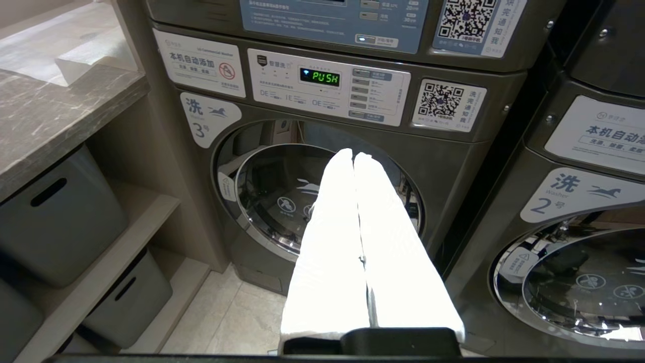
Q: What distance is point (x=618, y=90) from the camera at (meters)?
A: 0.448 m.
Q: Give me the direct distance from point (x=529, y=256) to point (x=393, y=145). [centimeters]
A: 41.2 cm.
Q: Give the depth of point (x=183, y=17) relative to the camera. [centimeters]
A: 55.2 cm.
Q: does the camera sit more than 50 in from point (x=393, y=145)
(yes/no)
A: No.
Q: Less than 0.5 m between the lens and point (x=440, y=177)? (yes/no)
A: No.
